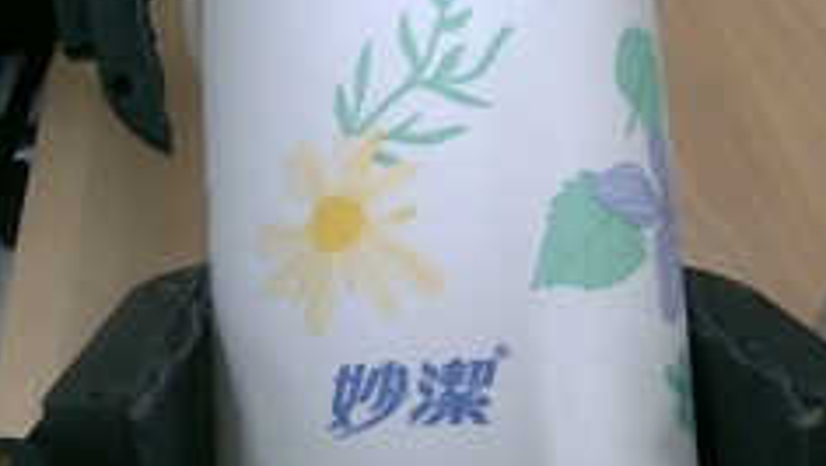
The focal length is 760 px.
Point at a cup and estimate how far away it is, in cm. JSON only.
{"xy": [446, 264], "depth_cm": 7.7}
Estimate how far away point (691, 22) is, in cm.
32.3
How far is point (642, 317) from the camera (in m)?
0.081
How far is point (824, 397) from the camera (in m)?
0.068
